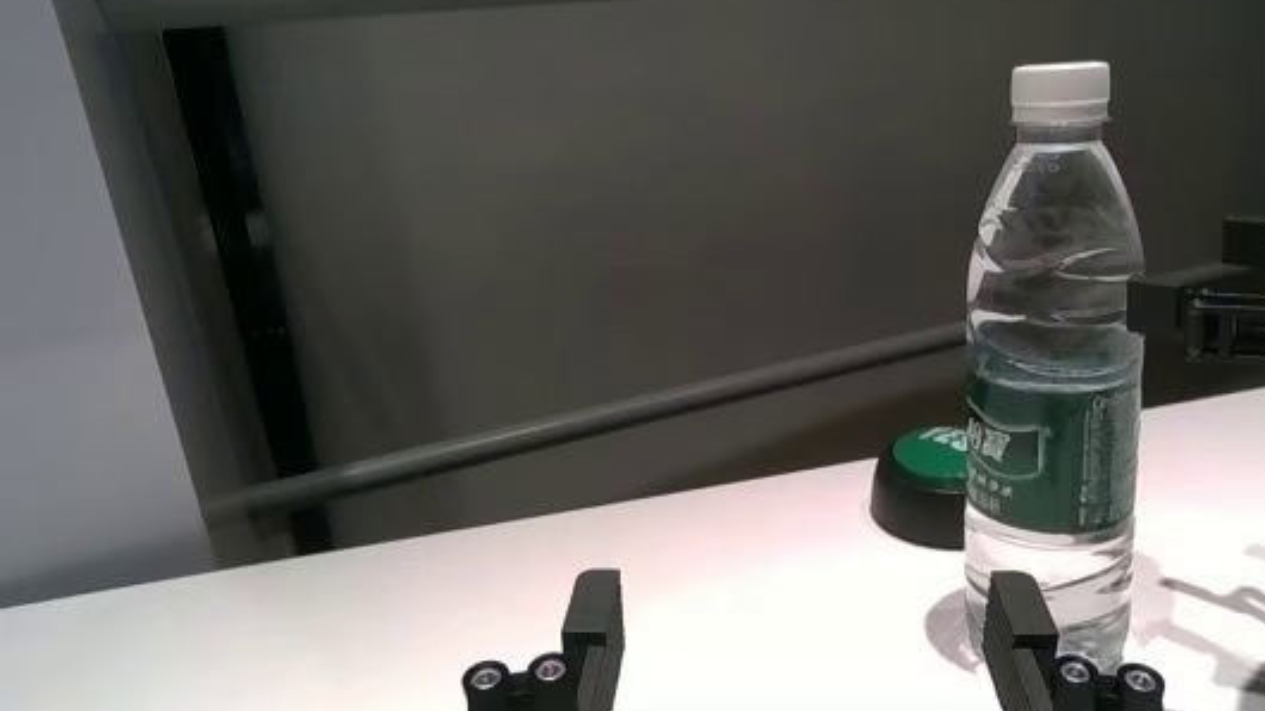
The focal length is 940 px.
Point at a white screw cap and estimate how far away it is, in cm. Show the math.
Position in the image: (1053, 94)
Opposite edges: (1013, 93), (1108, 93)
Apparent size = 1108 - 1013 = 95 px
True size ≈ 3.0 cm
Depth = focal length * true size / apparent size = 940 * 3.0 / 95 = 29.7 cm
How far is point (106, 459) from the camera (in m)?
0.477
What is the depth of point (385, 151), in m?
0.831
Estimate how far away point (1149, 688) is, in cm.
13.8
